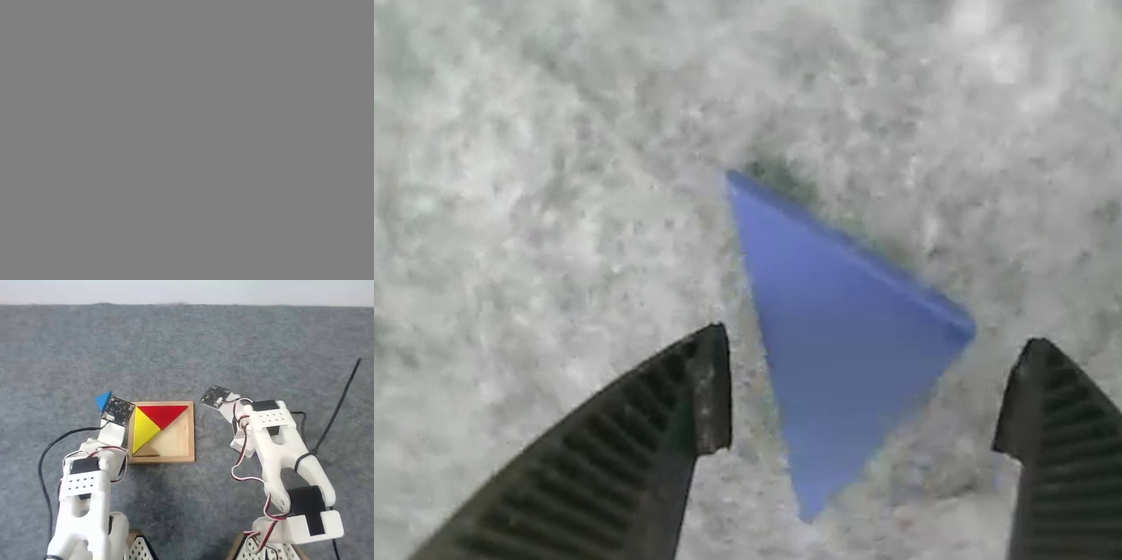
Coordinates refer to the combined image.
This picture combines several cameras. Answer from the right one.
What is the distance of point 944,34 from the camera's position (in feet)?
0.37

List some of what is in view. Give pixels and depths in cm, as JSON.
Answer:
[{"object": "blue triangle", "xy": [839, 336], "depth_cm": 12.5}]

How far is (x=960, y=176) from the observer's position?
0.12m

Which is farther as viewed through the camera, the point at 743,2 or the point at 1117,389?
the point at 1117,389

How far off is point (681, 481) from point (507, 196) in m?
0.05

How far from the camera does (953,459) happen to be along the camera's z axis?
148 millimetres

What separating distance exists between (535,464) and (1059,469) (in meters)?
0.06

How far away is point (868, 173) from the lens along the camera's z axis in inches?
4.87

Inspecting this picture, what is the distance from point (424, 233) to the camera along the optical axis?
0.13 metres

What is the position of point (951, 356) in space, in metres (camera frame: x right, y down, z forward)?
(0.032, 0.012, 0.124)

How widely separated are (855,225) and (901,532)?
2.58 inches

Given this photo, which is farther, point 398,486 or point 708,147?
point 398,486

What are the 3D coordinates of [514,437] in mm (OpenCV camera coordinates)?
(-41, 28, 147)

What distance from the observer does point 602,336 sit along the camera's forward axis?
0.451 ft

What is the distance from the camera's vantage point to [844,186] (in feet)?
0.41

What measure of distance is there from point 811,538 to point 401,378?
0.08 m

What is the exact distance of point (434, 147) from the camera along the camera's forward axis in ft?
0.40

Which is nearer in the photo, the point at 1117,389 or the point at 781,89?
the point at 781,89
